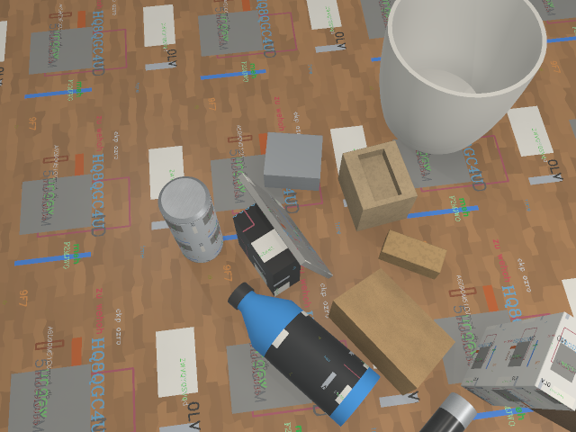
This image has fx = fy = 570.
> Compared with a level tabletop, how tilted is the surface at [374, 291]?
41°.
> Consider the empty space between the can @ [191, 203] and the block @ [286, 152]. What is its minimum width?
8 cm.
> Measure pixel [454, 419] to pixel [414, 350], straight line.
8 cm.
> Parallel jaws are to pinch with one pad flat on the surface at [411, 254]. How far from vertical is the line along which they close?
0°.
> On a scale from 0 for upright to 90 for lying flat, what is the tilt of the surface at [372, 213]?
0°.
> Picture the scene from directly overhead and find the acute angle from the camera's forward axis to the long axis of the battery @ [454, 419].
44°.
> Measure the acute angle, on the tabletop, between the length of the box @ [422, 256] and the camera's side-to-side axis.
22°.
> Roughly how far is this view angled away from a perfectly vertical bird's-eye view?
23°.
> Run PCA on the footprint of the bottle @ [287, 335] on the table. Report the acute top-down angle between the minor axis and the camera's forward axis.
41°.
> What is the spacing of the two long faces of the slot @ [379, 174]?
3 cm.
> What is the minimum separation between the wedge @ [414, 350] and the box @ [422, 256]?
1 cm.
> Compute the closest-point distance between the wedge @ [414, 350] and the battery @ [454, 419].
3 cm.
